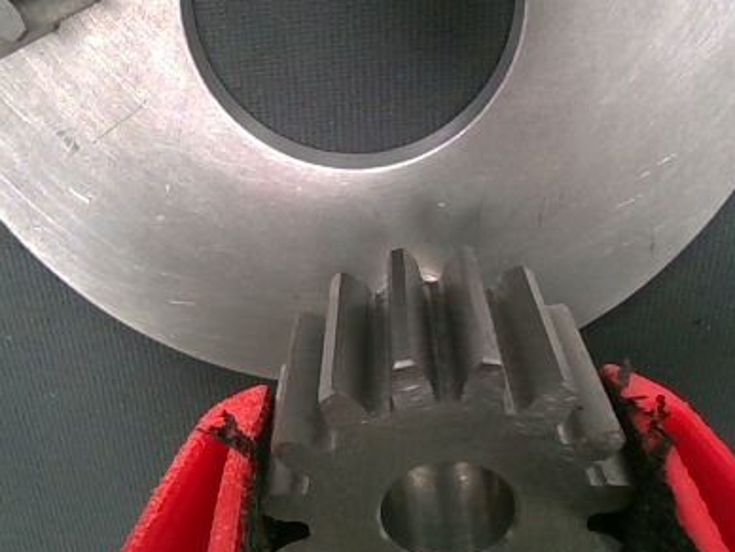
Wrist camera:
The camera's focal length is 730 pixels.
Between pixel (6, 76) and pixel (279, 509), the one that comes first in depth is pixel (279, 509).
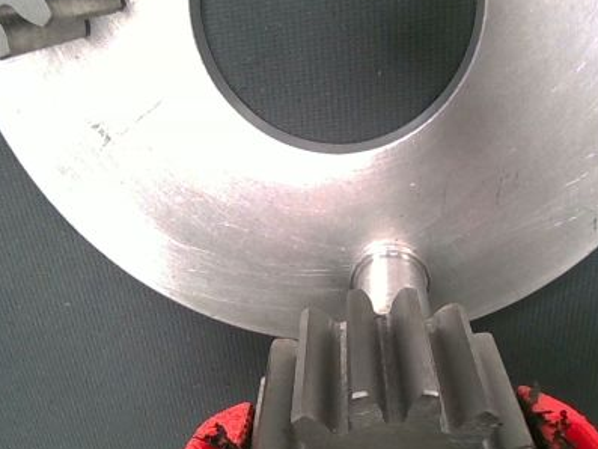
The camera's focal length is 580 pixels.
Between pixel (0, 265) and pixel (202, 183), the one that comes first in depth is pixel (202, 183).
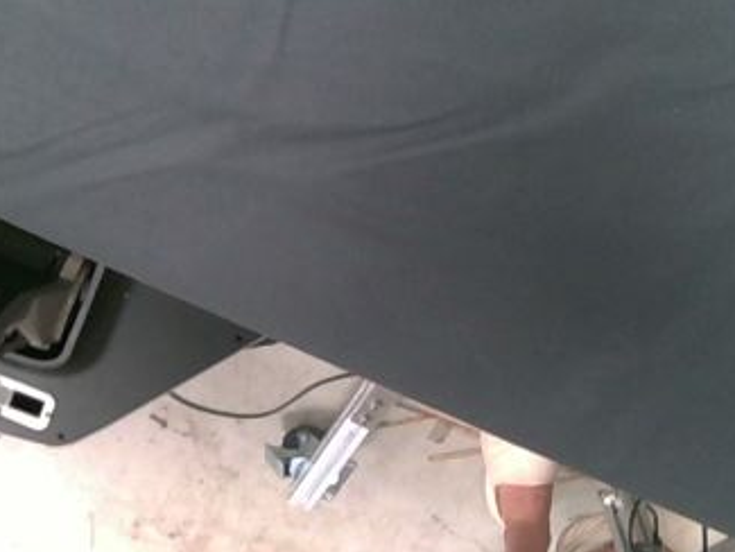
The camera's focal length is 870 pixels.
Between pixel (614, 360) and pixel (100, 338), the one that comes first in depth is pixel (614, 360).
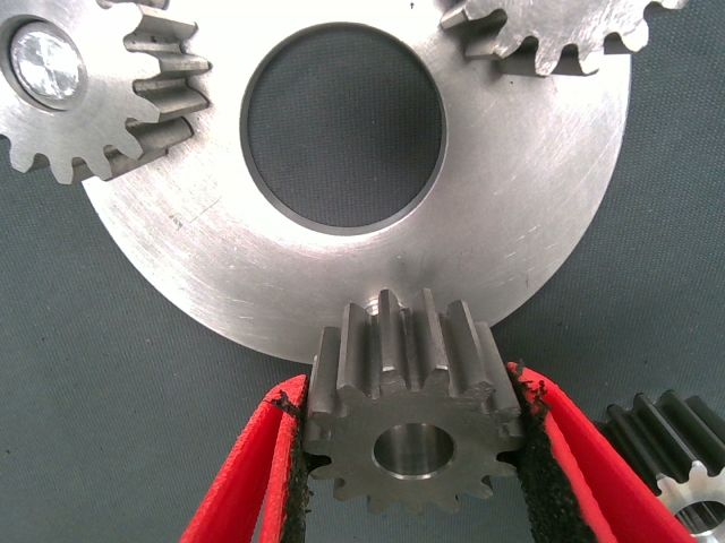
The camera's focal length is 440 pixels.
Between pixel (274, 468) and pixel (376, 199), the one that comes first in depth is pixel (274, 468).
